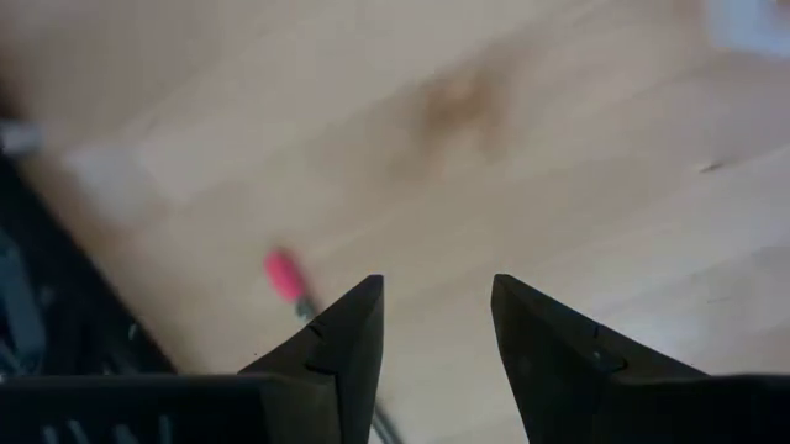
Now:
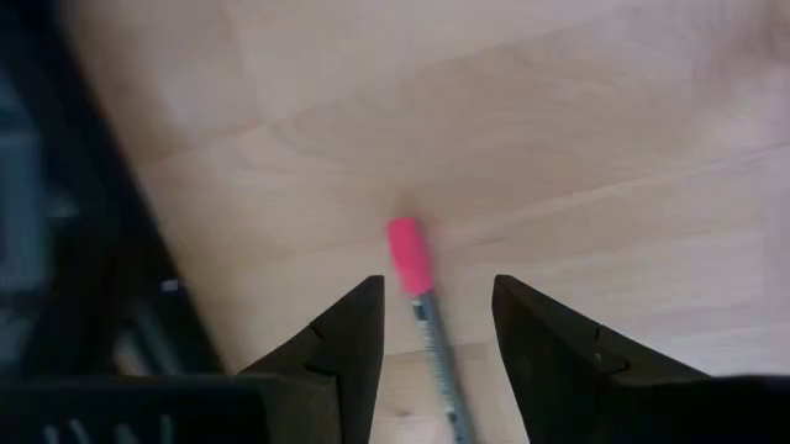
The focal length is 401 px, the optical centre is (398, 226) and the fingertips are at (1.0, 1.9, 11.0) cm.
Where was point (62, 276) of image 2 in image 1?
[52, 340]
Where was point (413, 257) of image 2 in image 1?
[288, 277]
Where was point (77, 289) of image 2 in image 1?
[64, 346]
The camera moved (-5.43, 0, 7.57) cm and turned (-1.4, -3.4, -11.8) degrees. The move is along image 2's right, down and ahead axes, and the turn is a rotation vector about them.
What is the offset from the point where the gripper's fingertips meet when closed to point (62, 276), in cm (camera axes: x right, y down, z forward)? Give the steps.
Same point in image 1: (52, 340)
Lens distortion: small, but there's too little parallax to triangulate reliably
Depth by eye: about 13.3 cm
Right of the camera: about -11.3 cm
Down from the camera: about 1.7 cm
From the fingertips = (right, down, depth) - fingertips = (-11.3, 1.7, 13.3) - (1.0, 1.9, 11.0) = (-12.3, -0.2, 2.3) cm
Between the fingers? no
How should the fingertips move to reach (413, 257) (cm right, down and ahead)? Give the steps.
Same point in image 1: (288, 277)
Lens distortion: small
With the camera's turn undone = (288, 277) rotated by (1.4, 3.4, 11.8) degrees = (306, 246)
Shift in x = 306 - 413 = -107 px
Pixels from centre = 306 - 398 = -92 px
Depth = (focal length * move right - pixels from centre * move ahead) / shift = (401 * (-5.43) - (-92) * 7.57) / (-107) = (-2177.43 - (-696.44)) / (-107) = -1480.99 / (-107) = 13.8 cm
Right of the camera = (x - centre x) * depth / focal length = (413 - 398) * 13.8 / 401 = 0.5 cm
Down from the camera = (y - centre y) * depth / focal length = (257 - 226) * 13.8 / 401 = 1.1 cm
From the fingertips = (right, down, depth) - fingertips = (0.5, 1.1, 13.8) - (1.0, 1.9, 11.0) = (-0.5, -0.8, 2.8) cm
Between the fingers? no
